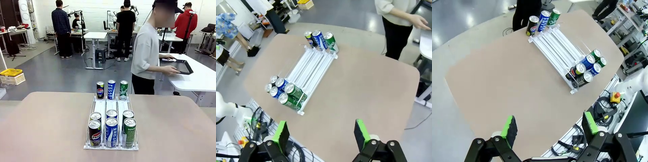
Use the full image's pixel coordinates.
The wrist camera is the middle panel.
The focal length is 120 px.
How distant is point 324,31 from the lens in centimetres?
218.0

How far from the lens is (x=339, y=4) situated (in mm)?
2461

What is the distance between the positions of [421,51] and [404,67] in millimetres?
182

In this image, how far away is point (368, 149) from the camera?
0.257 ft

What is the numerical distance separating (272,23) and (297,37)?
183.6 centimetres

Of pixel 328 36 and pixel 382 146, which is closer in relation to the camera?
pixel 382 146

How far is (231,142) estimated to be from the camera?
2.767ft

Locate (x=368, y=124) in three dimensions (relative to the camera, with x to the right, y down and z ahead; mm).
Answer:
(189, 172, 487)

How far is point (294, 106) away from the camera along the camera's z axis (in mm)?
565

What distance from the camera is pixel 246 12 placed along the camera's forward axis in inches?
113.40

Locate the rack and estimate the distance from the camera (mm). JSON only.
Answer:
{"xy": [312, 67], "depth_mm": 714}

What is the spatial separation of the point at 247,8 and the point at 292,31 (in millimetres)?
2188

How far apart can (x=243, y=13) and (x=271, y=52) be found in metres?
3.451

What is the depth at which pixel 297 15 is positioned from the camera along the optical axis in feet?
8.652

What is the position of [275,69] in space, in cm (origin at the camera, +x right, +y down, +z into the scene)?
(-34.9, -10.5, 83.2)

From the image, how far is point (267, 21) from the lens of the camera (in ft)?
9.163

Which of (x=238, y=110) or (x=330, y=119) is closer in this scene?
(x=330, y=119)

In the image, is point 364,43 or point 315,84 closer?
point 315,84

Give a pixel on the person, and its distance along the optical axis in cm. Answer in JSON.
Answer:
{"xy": [398, 20], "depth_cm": 61.6}
